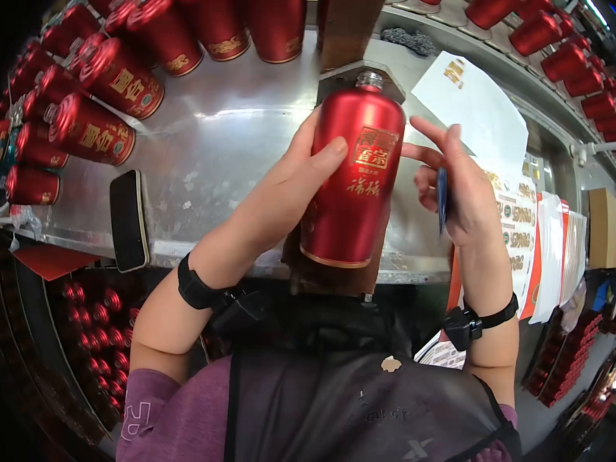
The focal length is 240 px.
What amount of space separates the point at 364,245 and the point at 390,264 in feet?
0.358

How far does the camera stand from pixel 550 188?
1.276ft

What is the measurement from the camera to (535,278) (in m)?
0.319

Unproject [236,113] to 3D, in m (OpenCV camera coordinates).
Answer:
(-0.109, -0.172, 0.310)

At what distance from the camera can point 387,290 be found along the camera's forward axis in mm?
431

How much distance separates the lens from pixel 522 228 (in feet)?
1.010

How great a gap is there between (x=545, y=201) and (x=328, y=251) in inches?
19.85

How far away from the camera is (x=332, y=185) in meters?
0.199

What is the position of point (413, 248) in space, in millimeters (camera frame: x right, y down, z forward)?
(147, 24, 309)

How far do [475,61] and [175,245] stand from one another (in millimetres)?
674

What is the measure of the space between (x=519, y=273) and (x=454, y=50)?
47.4 cm

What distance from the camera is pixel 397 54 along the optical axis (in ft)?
1.035

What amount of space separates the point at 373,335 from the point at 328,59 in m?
0.343

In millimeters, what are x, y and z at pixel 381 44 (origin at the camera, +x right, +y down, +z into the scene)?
(123, -339, 314)

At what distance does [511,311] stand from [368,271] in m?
0.193

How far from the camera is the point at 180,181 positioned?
308 mm

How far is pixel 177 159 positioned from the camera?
309mm

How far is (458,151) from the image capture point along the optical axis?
0.574 ft
